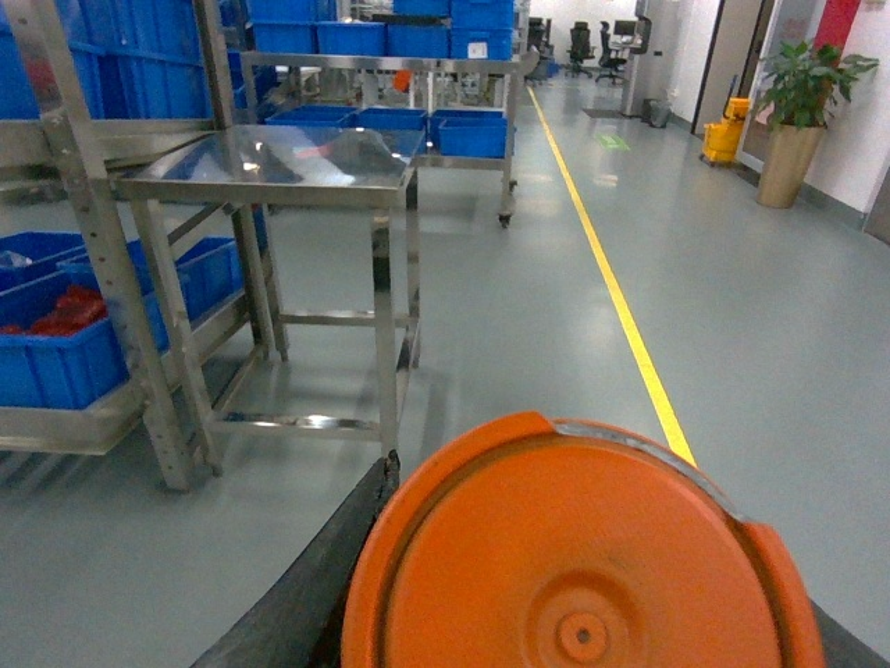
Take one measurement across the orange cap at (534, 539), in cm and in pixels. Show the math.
Real size ~ 5.1 cm
Opposite edges: (367, 539), (780, 539)
Apparent size = 780 - 367 = 413 px
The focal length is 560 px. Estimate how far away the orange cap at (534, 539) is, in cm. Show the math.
Depth = focal length * real size / apparent size = 560 * 5.1 / 413 = 6.9 cm
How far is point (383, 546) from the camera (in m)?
0.069
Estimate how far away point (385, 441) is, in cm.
139.7
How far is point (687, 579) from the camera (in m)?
0.069
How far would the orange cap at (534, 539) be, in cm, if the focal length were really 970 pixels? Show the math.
Depth = focal length * real size / apparent size = 970 * 5.1 / 413 = 12.0 cm
